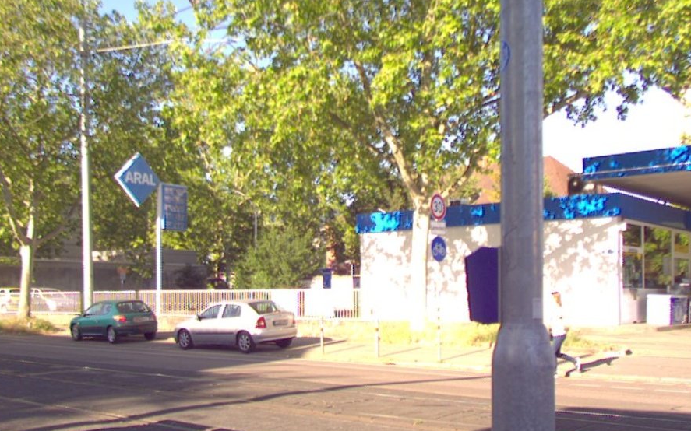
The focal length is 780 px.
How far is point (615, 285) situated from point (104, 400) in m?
17.2

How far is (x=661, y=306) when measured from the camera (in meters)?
23.8

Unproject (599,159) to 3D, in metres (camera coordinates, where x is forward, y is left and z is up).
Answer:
(23.41, -7.44, 1.58)

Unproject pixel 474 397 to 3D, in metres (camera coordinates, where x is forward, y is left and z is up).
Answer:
(10.25, -1.71, -2.36)

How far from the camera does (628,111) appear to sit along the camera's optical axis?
21303 millimetres

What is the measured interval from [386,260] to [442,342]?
8115 mm

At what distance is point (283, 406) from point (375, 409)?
1120mm

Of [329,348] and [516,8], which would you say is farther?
[329,348]

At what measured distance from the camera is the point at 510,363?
1680cm

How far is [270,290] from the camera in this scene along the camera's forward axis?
32.2m

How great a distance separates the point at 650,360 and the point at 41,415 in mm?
12384

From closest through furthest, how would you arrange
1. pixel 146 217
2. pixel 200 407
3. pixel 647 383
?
pixel 200 407, pixel 647 383, pixel 146 217

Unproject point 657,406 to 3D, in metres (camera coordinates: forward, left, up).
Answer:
(9.38, -3.75, -2.25)

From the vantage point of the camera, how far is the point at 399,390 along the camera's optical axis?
10.7m

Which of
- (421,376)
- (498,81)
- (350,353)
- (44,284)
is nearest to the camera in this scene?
(498,81)

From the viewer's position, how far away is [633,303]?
78.0 feet

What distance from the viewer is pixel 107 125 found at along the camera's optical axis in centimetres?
3548

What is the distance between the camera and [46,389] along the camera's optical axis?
11.0 metres

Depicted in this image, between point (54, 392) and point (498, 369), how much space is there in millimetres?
9219

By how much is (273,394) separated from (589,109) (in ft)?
46.7

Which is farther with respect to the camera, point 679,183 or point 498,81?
point 679,183

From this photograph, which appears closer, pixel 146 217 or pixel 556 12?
pixel 556 12

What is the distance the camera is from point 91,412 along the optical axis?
8914 millimetres
